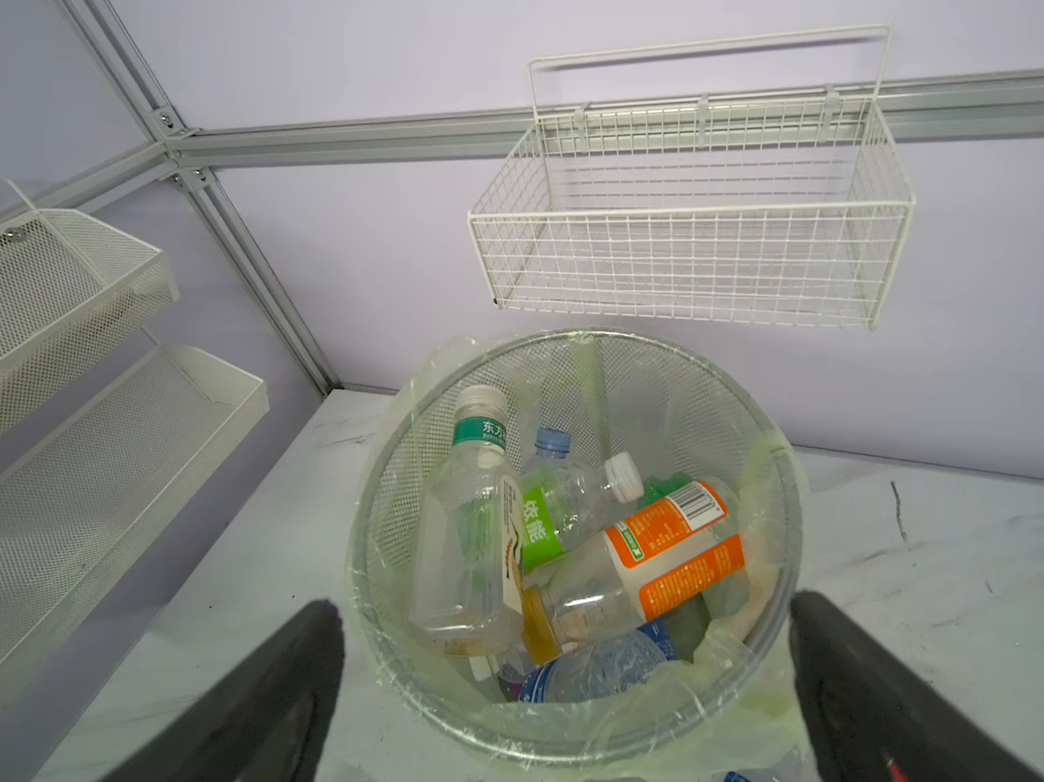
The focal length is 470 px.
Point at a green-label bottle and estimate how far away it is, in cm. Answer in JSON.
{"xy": [542, 519], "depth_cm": 33.1}
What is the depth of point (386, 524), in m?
0.31
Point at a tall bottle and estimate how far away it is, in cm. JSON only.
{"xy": [468, 526], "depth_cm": 28.7}
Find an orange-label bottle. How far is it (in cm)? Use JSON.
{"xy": [673, 553], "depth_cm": 29.3}
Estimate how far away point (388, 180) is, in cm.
53.7
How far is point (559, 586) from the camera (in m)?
0.30
